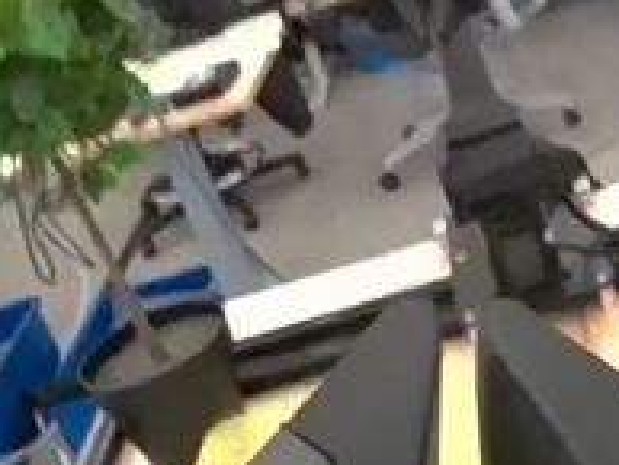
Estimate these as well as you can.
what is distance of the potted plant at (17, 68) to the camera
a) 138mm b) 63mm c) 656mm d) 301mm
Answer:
c) 656mm
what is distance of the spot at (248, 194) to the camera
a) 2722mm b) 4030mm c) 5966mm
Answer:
b) 4030mm
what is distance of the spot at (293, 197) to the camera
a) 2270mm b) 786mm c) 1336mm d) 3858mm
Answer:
d) 3858mm
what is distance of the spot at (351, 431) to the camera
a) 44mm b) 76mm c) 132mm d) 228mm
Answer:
b) 76mm
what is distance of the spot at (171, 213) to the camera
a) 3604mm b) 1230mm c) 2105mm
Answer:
a) 3604mm
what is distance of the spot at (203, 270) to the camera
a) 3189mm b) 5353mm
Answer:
a) 3189mm
